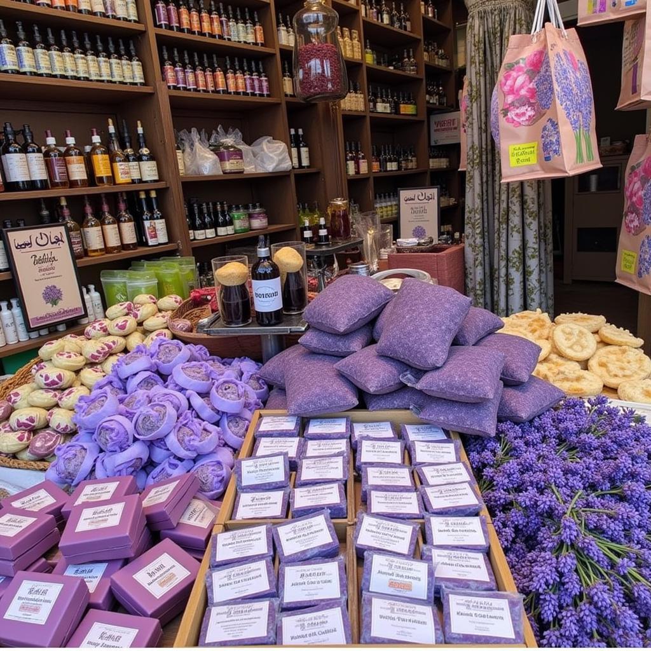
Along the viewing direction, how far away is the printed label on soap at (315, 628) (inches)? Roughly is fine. 30in.
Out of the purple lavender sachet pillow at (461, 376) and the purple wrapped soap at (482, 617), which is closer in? The purple wrapped soap.
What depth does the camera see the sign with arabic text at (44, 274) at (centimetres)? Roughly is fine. 180cm.
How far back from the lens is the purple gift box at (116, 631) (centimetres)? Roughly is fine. 81cm.
